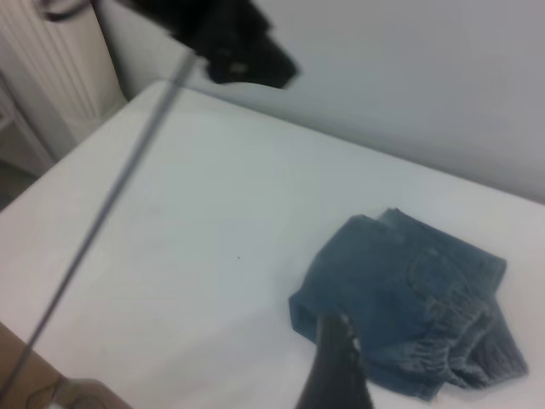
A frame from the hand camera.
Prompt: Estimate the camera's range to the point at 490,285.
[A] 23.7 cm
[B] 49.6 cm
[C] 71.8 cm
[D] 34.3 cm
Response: [C]

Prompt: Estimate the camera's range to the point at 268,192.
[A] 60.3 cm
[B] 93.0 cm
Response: [B]

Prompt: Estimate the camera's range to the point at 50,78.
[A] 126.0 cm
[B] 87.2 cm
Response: [A]

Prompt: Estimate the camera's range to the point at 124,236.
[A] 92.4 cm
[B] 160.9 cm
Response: [A]

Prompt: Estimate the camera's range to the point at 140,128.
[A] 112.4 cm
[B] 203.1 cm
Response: [A]

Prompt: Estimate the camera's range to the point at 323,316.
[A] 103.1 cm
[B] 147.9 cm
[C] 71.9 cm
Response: [C]

